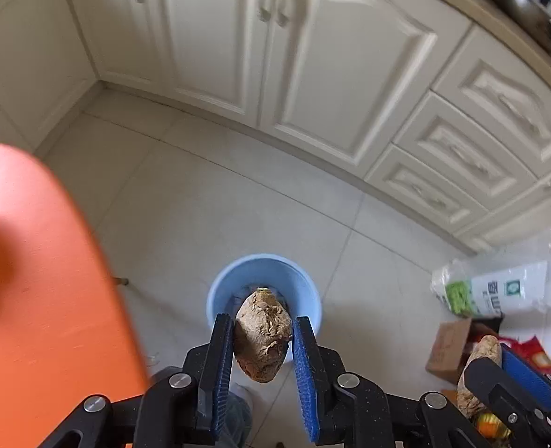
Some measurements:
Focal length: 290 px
Please report the distance between the lens and the spot at [465, 281].
About 33.2 inches

Tell me which of the blue bucket at [309, 294] and the spot at [435, 259] is more distant from the lens.
The spot at [435, 259]

Given the spot at [285, 237] and the spot at [285, 47], return the one farther from the camera.
The spot at [285, 237]

Looking from the camera, how much further away is the spot at [371, 186] than the spot at [407, 54]?
About 20.0 inches

What depth does the camera see the spot at [175, 15] at?
About 28.3 inches

